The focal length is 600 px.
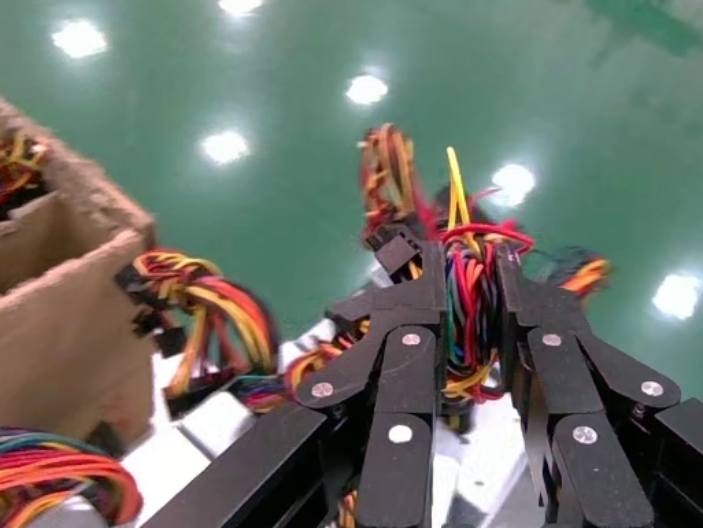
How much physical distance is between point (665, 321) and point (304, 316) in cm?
137.8

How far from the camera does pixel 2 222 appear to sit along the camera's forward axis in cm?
46.7

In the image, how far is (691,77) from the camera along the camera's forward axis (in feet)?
12.675

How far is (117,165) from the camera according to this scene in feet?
6.653

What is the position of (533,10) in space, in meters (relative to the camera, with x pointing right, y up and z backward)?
(1.232, 1.719, -3.901)

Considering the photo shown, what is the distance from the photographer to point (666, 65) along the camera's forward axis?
3.894 meters

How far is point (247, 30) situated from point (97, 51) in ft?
2.178

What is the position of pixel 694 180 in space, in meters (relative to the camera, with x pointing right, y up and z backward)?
(1.798, 0.440, -2.929)

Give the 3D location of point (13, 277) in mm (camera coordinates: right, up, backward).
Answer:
(-258, -11, -496)

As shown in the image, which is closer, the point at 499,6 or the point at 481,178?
the point at 481,178

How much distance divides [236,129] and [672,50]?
137.51 inches

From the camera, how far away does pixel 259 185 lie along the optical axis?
6.958ft

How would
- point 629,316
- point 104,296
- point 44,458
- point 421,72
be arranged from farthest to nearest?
point 421,72, point 629,316, point 104,296, point 44,458

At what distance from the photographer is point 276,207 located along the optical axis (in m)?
2.072

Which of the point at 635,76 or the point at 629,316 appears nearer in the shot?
the point at 629,316

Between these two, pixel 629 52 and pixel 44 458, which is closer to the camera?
pixel 44 458

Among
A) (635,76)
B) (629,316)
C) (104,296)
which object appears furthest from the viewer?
(635,76)

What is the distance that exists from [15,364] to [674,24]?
538.7 cm

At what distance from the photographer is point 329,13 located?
3.109 m

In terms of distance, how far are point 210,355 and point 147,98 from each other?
6.917 feet

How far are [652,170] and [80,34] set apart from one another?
8.702ft

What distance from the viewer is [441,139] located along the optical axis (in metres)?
2.592

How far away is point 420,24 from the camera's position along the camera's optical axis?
3.294 m
